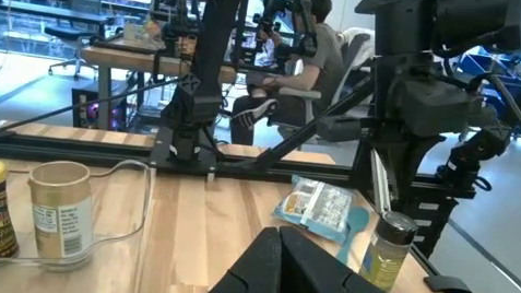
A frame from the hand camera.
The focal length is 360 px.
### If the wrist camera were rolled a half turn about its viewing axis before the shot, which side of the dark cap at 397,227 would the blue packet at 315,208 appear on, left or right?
right

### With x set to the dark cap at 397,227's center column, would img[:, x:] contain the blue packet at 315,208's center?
no

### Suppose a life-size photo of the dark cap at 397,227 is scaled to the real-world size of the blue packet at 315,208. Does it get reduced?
no

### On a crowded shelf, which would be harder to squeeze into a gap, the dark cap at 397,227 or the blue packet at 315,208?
the blue packet

